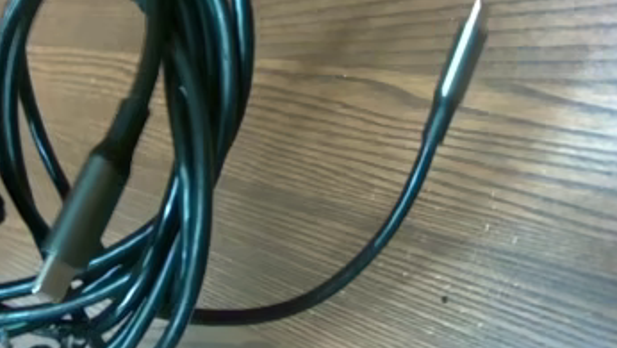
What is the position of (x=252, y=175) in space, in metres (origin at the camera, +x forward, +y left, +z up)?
(0.348, 0.035, -0.001)

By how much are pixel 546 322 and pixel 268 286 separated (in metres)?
0.153

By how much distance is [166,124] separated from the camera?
394 mm

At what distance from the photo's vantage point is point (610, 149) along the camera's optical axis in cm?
24.0

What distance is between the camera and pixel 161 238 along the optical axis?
13.1 cm

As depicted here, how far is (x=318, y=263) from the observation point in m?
0.322

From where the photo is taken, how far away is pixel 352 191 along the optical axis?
0.309m

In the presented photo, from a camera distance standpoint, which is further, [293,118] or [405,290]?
[293,118]

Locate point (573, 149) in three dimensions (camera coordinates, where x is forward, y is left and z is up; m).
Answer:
(0.247, -0.108, 0.010)

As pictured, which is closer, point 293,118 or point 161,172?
point 293,118

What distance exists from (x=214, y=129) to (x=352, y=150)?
183mm

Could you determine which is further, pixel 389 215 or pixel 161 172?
pixel 161 172

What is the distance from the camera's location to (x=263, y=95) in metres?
0.342

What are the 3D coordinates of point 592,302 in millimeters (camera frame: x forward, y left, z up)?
(245, -114, -52)

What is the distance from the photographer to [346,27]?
0.307m

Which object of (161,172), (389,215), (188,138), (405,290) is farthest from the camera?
(161,172)

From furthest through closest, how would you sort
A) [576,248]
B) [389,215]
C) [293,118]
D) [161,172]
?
[161,172] → [293,118] → [389,215] → [576,248]

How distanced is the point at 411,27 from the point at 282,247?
0.459ft

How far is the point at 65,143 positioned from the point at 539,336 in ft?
1.244

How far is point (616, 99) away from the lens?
23.8 centimetres

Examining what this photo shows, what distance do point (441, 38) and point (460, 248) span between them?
3.89 inches

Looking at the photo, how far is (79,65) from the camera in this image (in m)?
0.454

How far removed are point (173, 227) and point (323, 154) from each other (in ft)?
0.632
